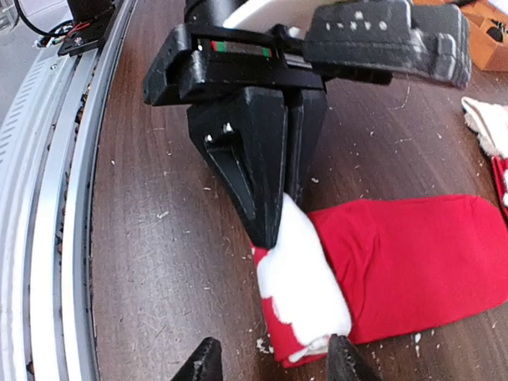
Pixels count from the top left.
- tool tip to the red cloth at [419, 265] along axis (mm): 64
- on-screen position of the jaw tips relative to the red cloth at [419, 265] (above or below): below
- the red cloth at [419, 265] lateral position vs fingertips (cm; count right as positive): 8.9
